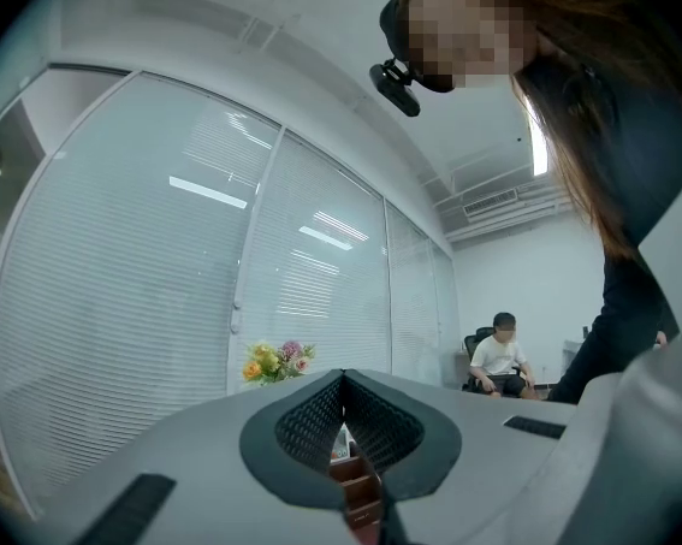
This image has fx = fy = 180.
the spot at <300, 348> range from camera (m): 0.580
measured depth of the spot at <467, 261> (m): 2.884
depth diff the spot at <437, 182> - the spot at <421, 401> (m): 2.571
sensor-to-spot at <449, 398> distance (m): 0.065
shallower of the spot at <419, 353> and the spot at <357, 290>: spot at <357, 290>
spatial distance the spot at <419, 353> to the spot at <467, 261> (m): 2.234
